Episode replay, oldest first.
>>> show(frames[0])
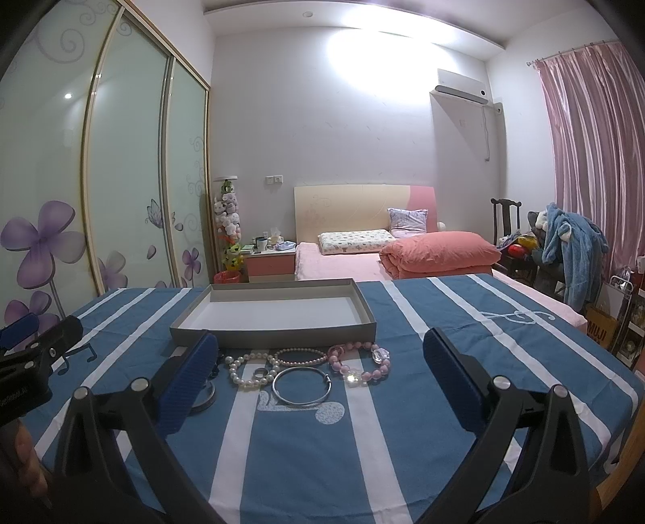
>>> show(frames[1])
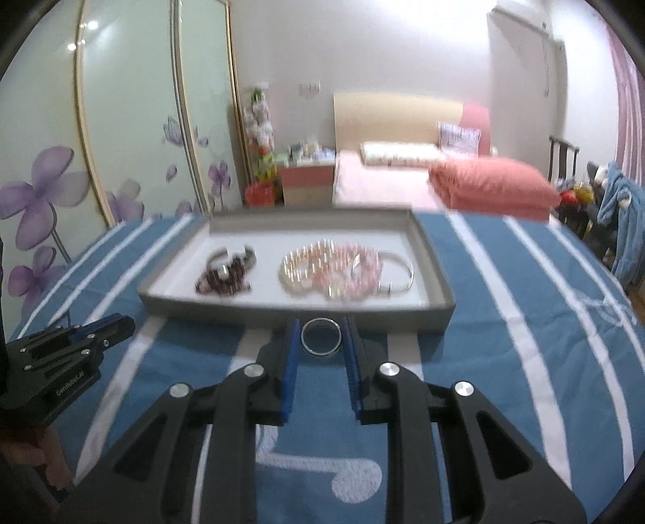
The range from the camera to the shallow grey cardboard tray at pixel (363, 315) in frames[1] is 0.6 feet.
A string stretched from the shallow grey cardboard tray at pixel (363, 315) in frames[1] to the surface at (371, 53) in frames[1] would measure 7.7 feet.
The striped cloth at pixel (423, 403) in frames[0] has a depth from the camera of 0.8 feet.
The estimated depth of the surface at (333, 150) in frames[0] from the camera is 7.7 feet.
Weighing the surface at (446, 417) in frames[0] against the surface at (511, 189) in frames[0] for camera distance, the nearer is the surface at (446, 417) in frames[0].
